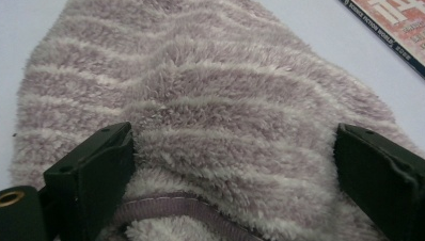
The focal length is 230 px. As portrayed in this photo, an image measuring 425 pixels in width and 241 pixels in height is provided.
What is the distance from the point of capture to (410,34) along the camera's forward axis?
0.548 ft

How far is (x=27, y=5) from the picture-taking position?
6.60 inches

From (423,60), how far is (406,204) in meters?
0.145

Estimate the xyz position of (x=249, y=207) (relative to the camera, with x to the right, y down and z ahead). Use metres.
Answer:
(0.013, 0.030, 0.079)

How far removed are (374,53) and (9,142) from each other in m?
0.234

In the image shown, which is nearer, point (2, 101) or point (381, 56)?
point (2, 101)

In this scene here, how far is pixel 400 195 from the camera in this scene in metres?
0.063

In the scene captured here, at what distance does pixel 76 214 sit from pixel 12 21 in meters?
0.171

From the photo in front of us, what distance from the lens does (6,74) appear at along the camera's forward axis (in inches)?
5.41

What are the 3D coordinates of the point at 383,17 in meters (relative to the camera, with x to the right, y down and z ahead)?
(0.129, -0.078, 0.175)

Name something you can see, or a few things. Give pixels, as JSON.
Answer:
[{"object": "striped fuzzy cloth", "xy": [197, 109]}]

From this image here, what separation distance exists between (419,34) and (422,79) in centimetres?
3.6

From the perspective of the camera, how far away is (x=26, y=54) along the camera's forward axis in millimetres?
146

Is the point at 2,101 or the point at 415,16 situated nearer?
the point at 2,101

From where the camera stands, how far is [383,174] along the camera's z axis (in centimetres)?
6.9

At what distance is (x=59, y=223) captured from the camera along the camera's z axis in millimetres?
60

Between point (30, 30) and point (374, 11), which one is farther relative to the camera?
point (374, 11)

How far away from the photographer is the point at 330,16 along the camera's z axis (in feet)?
0.602
